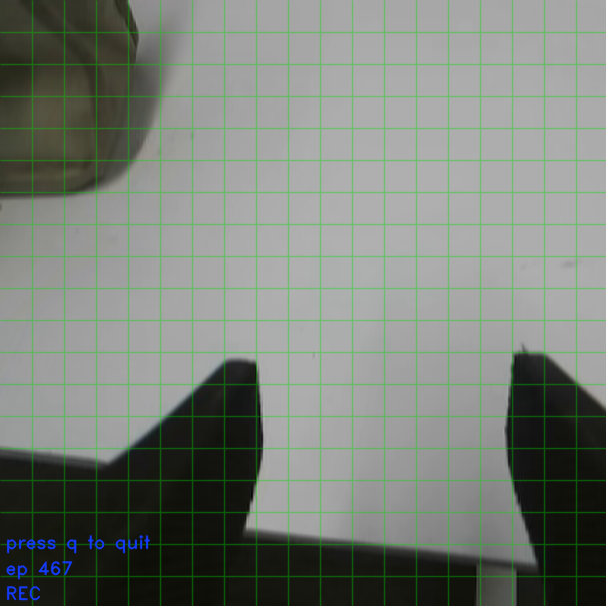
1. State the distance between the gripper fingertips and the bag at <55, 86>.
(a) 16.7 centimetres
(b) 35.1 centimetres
b
